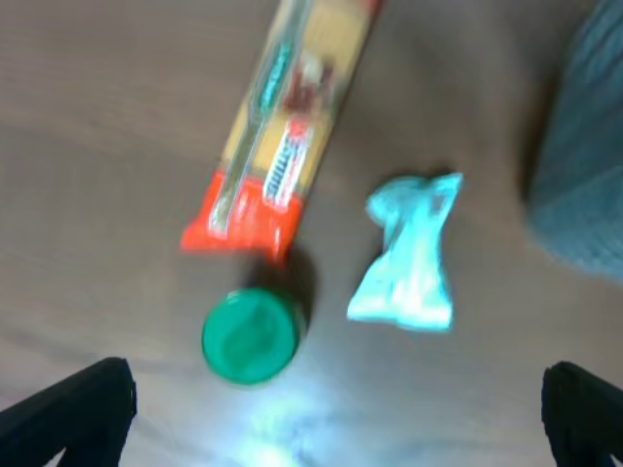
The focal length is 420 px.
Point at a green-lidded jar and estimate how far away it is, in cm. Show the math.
Location: (253, 326)
Edges: (231, 381), (270, 292)
Size in the image = √((270 - 231)² + (381 - 292)²) = 97 px
Actual size ≈ 6.6 cm
Depth = focal length × actual size / size in the image = 420 × 6.6 / 97 = 28.6 cm
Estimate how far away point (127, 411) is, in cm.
9.5
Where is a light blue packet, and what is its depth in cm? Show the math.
Location: (401, 297)
Edges: (399, 325), (409, 177)
Size in the image = √((409 - 399)² + (325 - 177)²) = 148 px
Actual size ≈ 12.6 cm
Depth = focal length × actual size / size in the image = 420 × 12.6 / 148 = 35.8 cm
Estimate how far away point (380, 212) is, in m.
0.365
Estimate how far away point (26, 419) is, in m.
0.066
